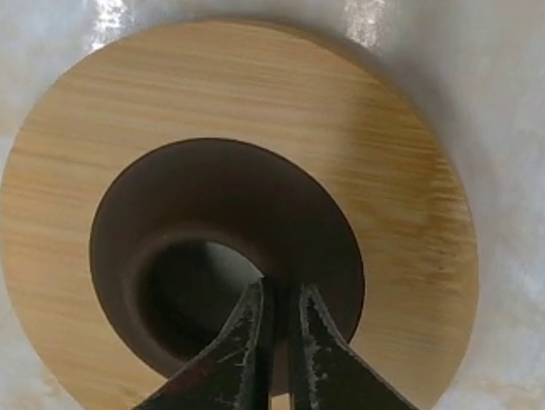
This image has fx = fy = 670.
Prompt: I want to know how far point <527, 293> is from the camera.
Response: 6.1 inches.

Prompt: From where this photo was taken, how far away is point <92, 16>?
Response: 6.5 inches.

Prompt: How far is point <518, 247> from where the picture was taken?
Response: 6.0 inches.

